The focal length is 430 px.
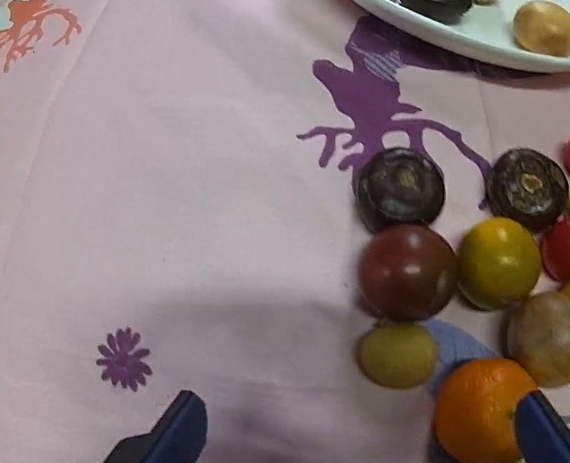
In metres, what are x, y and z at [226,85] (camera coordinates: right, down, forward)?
(-0.034, -0.082, 0.233)

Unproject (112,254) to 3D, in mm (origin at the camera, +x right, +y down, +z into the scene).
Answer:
(-82, 9, 194)

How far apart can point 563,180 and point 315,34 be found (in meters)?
0.17

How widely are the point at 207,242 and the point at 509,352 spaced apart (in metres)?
0.15

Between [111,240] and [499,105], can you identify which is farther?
[499,105]

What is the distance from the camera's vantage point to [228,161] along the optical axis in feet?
0.70

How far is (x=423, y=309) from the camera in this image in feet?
0.52

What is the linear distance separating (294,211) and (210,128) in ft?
0.22

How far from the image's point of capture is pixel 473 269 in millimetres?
162

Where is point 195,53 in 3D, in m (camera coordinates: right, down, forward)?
(-0.057, -0.107, 0.244)

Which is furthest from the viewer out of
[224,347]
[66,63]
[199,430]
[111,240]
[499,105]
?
[66,63]

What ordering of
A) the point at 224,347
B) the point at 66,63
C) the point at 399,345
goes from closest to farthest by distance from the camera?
the point at 399,345, the point at 224,347, the point at 66,63

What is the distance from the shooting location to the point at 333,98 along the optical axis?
0.744 ft

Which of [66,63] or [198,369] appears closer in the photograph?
[198,369]

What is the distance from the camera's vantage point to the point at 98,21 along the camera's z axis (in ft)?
0.86

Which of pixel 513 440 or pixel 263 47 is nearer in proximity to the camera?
pixel 513 440

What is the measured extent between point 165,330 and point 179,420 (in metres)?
0.09

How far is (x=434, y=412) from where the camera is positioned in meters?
0.16

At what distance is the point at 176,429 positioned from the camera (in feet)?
0.31

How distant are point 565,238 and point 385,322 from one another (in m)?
0.10

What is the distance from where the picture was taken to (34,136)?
8.80 inches

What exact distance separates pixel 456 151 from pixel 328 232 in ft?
0.27

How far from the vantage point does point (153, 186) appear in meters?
0.21
